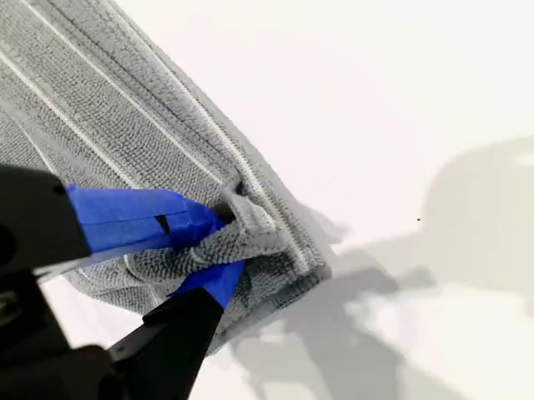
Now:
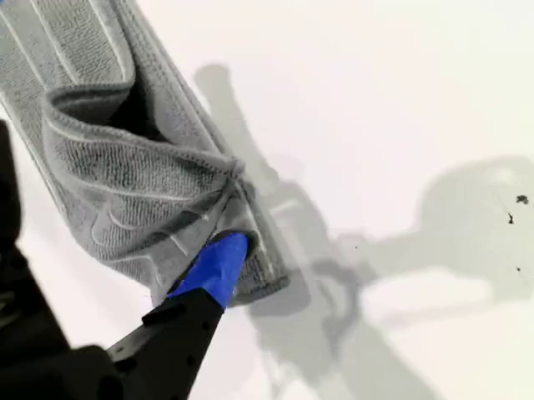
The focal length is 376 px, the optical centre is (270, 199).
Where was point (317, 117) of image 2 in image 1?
[325, 31]
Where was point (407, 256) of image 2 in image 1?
[477, 199]
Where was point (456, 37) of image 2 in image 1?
out of view
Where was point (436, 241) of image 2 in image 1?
[516, 169]
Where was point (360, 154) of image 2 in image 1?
[391, 69]
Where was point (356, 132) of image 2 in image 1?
[382, 38]
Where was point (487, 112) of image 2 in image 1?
out of view
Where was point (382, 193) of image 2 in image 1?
[430, 118]
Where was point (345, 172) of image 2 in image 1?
[374, 100]
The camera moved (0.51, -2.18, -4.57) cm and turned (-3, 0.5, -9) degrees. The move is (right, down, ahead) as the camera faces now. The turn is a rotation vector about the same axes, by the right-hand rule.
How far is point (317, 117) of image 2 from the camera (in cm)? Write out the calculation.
Match in image 1: (325, 31)
Lens distortion: small
Without the rotation = (325, 31) rotated by (3, -0.5, 9) degrees = (351, 18)
Disparity in y = 18 − 117 = -99 px
Pixels from centre = 18 − 199 = -181 px
Depth = (focal length × move down − pixels from centre × move ahead) ÷ disparity = (376 × (-2.18) − (-181) × (-4.57)) ÷ (-99) = (-819.68 − 827.17) ÷ (-99) = -1646.85 ÷ (-99) = 16.6 cm
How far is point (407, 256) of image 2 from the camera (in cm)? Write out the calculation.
Match in image 1: (477, 199)
Lens distortion: small
Without the rotation = (477, 199) rotated by (3, -0.5, 9) degrees = (472, 211)
Disparity in x = 472 − 407 = 65 px
Pixels from centre = 472 − 270 = 202 px
Depth = (focal length × move right − pixels from centre × move ahead) ÷ disparity = (376 × 0.51 − 202 × (-4.57)) ÷ 65 = (191.76 − (-923.14)) ÷ 65 = 1114.9 ÷ 65 = 17.2 cm
